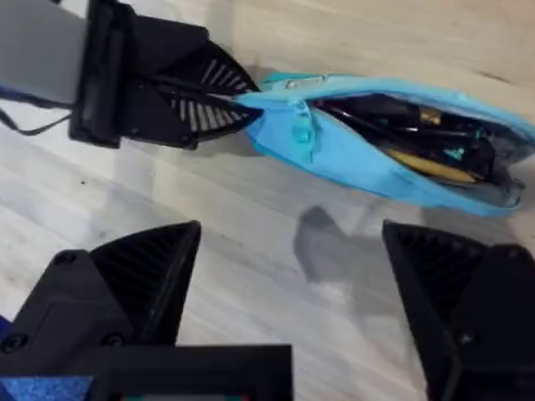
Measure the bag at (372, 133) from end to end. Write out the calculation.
Physical span ≈ 21.4 cm
Opposite edges: (243, 105), (510, 164)
Span in the image = √((510 − 243)² + (164 − 105)²) = 273 px
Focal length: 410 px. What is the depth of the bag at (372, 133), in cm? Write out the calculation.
Distance from the camera = focal length × physical span / span in the image = 410 × 21.4 / 273 = 32.1 cm
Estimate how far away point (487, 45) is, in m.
0.348
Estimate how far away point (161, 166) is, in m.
0.448
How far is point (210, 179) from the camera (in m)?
0.429
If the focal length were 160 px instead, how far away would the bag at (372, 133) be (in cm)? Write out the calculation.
Distance from the camera = focal length × physical span / span in the image = 160 × 21.4 / 273 = 12.5 cm
